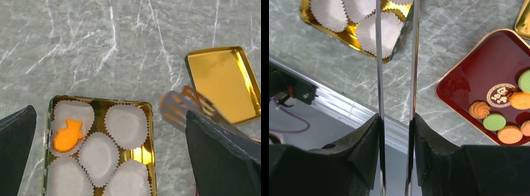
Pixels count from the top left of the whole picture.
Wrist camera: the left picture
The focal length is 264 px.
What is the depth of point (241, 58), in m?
0.63
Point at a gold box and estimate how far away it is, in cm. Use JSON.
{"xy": [141, 156], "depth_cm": 44.4}
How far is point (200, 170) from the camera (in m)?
0.12
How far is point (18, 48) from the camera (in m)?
0.45
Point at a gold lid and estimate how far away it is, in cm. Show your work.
Position in the image: (225, 84)
Edge pixels: (211, 49), (240, 123)
Span in the image = √((240 - 211)² + (123 - 49)²) = 79 px
Actual span ≈ 17.9 cm
Depth = focal length × actual span / span in the image = 264 × 17.9 / 79 = 59.8 cm
